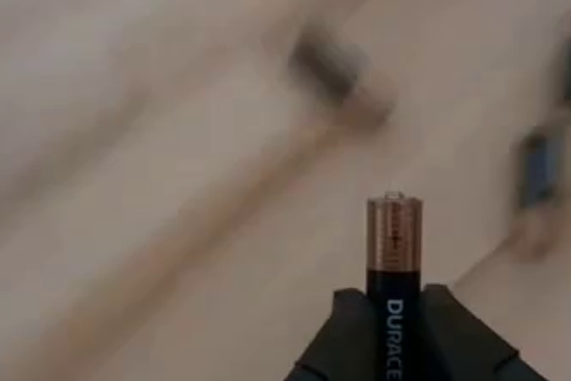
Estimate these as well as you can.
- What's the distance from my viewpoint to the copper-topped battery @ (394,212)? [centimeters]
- about 9.9 cm
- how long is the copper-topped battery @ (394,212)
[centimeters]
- about 1.4 cm
